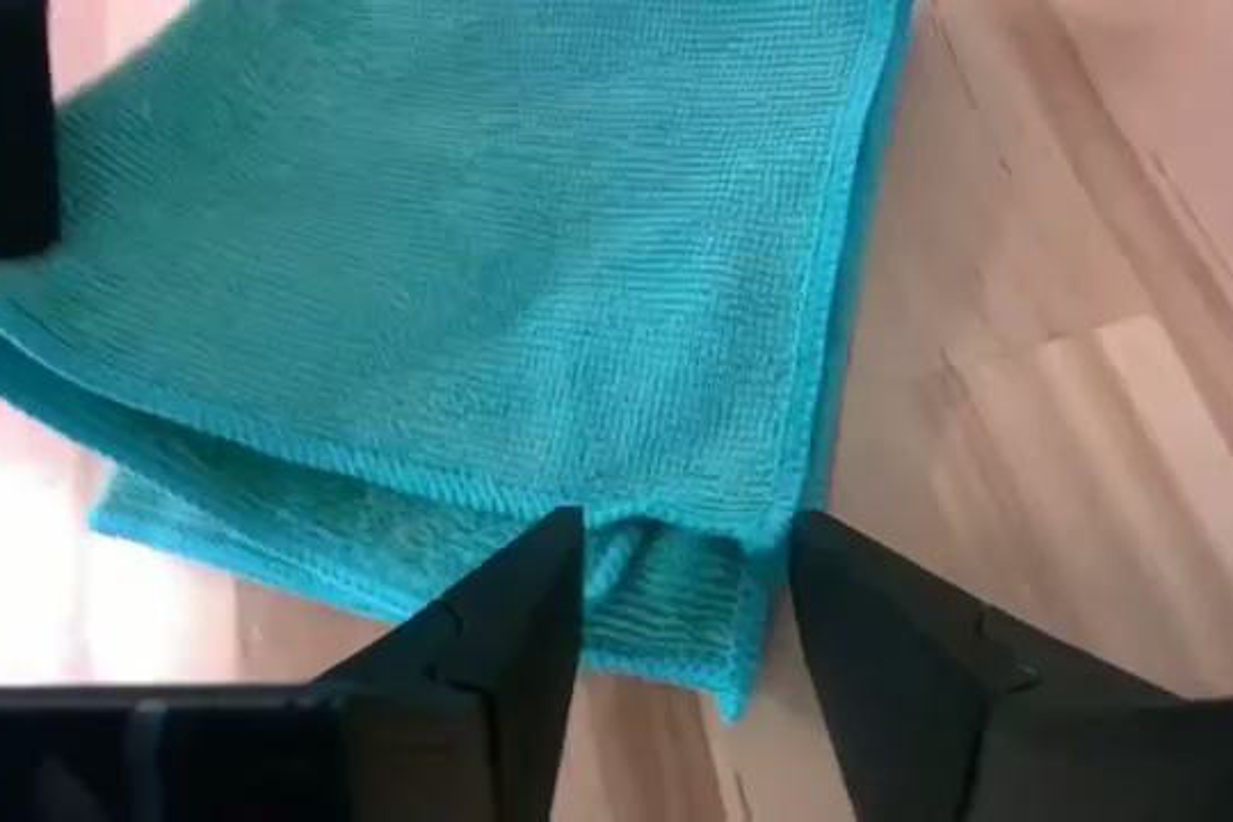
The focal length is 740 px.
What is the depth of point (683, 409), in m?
0.12
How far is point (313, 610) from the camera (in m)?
0.14
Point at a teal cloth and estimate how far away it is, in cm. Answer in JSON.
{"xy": [428, 304], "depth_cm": 13.1}
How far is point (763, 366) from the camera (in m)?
0.12
